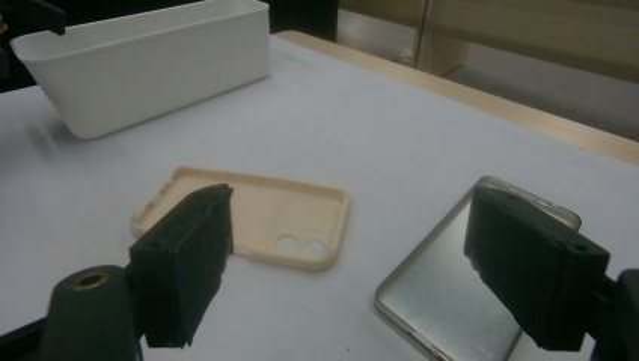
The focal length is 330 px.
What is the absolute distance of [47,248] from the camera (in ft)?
0.825

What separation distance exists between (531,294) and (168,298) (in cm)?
7.8

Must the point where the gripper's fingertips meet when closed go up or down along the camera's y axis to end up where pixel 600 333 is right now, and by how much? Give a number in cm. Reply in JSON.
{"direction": "down", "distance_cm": 2.3}

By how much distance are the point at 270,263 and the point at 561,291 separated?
0.196m

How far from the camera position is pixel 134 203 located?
288 millimetres

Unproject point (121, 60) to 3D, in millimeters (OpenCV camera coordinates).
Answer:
(-205, -124, 338)

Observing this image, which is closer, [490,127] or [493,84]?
[490,127]

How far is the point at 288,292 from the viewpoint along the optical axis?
0.221 metres

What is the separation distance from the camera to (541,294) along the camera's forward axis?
7.0 cm

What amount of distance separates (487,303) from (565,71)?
251.6 cm

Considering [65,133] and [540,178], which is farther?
[65,133]

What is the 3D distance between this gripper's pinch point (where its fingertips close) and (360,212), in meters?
0.166

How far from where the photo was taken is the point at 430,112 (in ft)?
1.313

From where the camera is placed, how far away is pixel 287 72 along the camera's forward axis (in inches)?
19.30

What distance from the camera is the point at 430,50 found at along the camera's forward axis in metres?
1.846

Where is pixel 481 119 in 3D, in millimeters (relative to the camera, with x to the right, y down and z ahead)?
(192, -72, 386)

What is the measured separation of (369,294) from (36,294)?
22.7cm

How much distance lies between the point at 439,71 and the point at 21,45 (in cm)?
207.2

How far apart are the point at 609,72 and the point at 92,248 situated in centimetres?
172.8

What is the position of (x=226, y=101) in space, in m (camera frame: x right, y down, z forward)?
(-0.120, -0.103, 0.426)

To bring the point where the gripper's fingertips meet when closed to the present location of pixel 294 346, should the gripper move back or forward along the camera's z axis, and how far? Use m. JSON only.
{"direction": "forward", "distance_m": 0.082}

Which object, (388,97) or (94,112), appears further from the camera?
(388,97)

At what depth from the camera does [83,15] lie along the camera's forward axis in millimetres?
737

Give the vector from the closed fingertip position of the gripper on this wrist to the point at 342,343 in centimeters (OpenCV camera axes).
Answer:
(0.5, 9.1, 8.3)

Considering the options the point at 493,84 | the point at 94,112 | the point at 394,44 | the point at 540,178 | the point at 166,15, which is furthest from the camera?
the point at 394,44

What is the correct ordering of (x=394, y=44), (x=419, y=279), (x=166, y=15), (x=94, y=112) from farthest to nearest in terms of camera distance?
(x=394, y=44), (x=166, y=15), (x=94, y=112), (x=419, y=279)

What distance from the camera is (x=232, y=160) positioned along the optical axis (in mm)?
333
